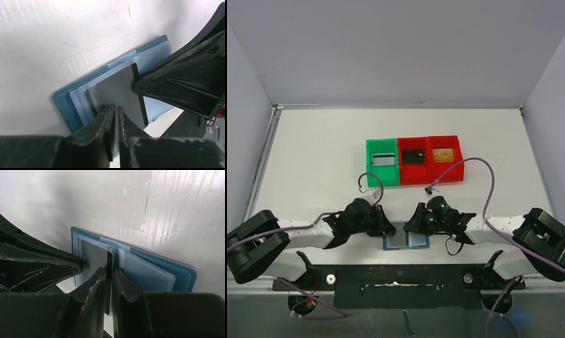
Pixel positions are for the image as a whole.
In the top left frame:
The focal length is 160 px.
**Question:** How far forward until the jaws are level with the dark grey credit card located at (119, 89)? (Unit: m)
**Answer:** 0.02 meters

